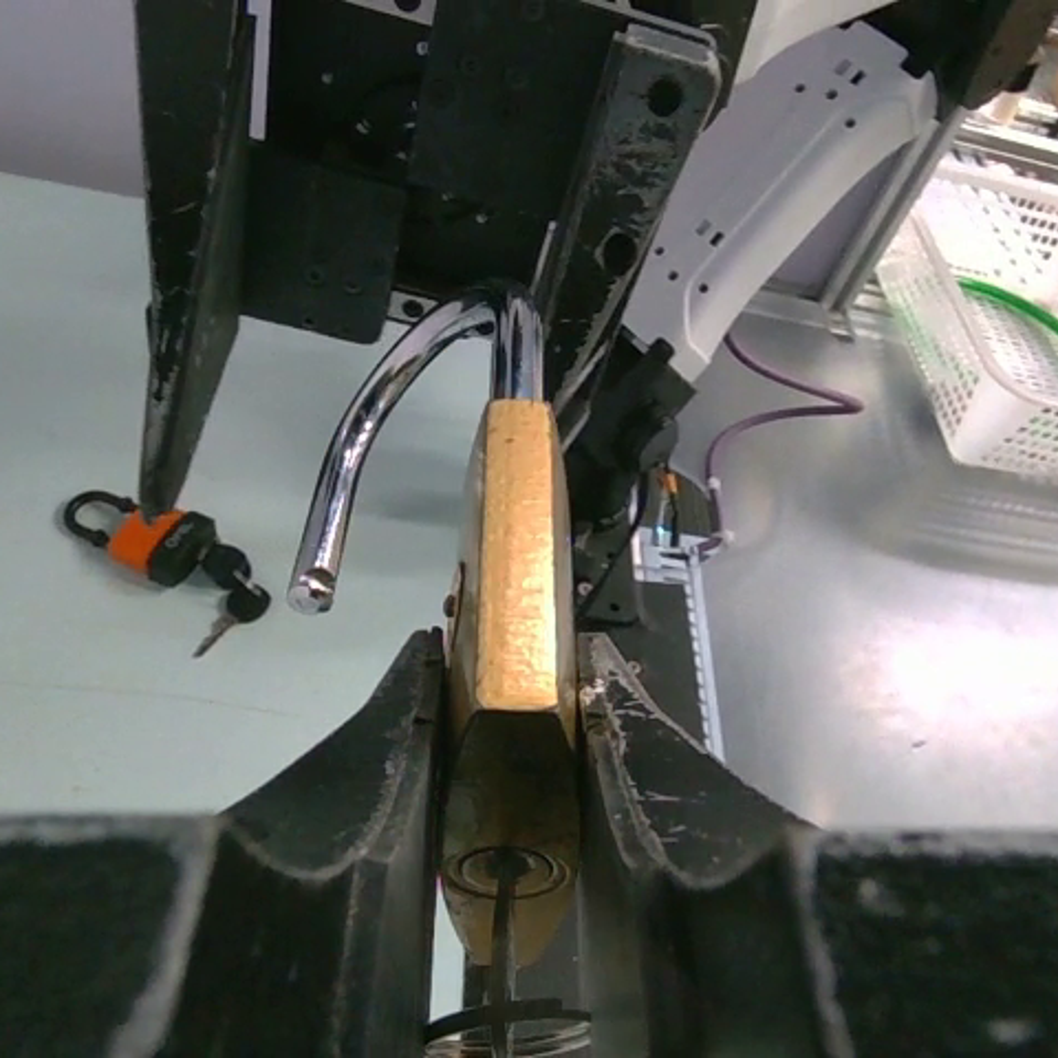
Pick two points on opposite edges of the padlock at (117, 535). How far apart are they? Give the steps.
Physical size ~ 8.5 cm
Edge pixels: (64, 523), (204, 555)
Apparent size = sqrt((204 - 64)**2 + (555 - 523)**2) = 144 px
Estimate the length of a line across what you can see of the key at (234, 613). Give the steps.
Physical size ~ 5.2 cm
Edge pixels: (193, 656), (261, 587)
Apparent size = sqrt((261 - 193)**2 + (656 - 587)**2) = 97 px
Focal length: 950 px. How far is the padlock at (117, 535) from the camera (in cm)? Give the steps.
Depth = focal length * physical size / apparent size = 950 * 8.5 / 144 = 56.1 cm
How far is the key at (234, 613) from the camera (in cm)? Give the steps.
Depth = focal length * physical size / apparent size = 950 * 5.2 / 97 = 50.9 cm
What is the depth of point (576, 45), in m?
0.198
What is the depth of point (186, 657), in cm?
50.9
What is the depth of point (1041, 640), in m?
0.664
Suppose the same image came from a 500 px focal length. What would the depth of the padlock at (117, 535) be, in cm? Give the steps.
Depth = focal length * physical size / apparent size = 500 * 8.5 / 144 = 29.5 cm
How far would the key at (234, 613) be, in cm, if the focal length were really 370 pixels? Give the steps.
Depth = focal length * physical size / apparent size = 370 * 5.2 / 97 = 19.8 cm
